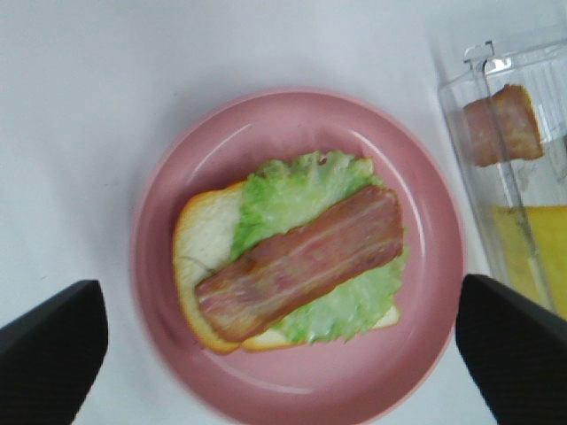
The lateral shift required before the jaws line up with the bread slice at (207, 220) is 4.0 cm left.
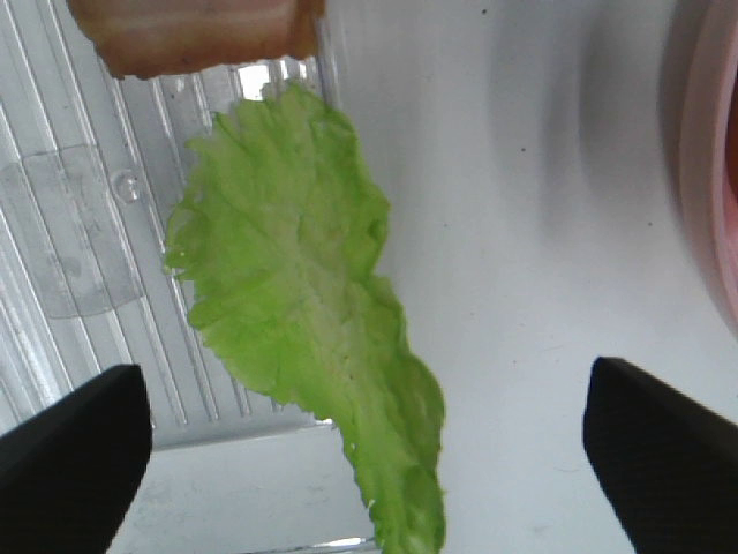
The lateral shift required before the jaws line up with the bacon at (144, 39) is 5.5 cm left.
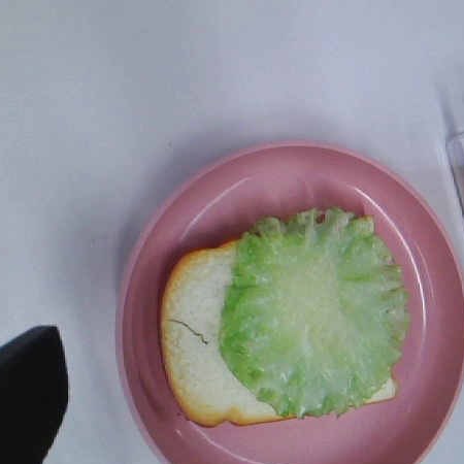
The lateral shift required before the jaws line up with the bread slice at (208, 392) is 3.1 cm left.
